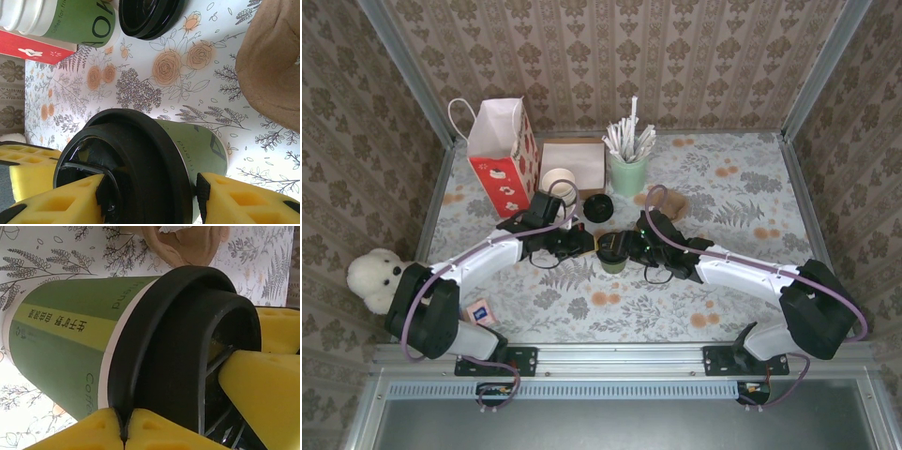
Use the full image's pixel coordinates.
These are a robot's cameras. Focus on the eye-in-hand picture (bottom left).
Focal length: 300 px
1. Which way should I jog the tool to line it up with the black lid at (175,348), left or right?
Right
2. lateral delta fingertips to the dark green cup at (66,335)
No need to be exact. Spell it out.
Two centimetres left
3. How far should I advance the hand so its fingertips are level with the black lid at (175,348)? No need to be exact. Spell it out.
One centimetre
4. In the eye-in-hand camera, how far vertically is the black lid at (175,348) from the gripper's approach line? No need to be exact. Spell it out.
Two centimetres up
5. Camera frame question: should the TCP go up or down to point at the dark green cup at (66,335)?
Up
